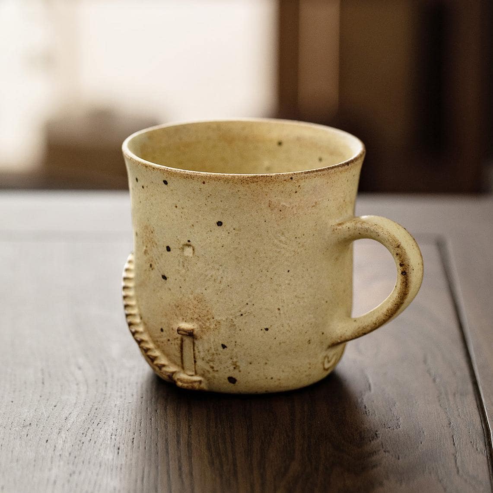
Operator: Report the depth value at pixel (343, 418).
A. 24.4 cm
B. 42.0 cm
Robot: B
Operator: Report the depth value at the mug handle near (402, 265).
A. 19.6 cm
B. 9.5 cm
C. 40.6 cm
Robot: C
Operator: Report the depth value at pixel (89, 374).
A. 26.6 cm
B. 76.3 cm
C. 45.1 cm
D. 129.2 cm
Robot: C
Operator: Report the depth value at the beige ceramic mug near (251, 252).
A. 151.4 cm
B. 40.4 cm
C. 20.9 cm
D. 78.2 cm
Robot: B
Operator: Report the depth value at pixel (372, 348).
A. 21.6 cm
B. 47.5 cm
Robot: B
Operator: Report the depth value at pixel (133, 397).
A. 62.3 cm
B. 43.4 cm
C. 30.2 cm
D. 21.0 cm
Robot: B
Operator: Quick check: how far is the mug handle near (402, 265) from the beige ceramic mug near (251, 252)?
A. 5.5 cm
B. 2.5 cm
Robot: A
